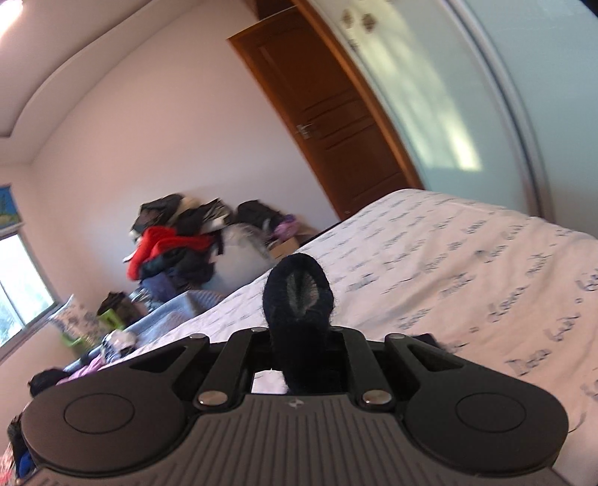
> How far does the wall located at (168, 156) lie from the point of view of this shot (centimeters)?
226.7
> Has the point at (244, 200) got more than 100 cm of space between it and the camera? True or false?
true
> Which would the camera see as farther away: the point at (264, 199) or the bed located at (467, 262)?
point at (264, 199)
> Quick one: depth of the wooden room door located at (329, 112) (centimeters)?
224.9
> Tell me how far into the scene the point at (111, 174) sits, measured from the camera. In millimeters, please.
2250
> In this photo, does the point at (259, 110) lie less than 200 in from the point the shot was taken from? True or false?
true
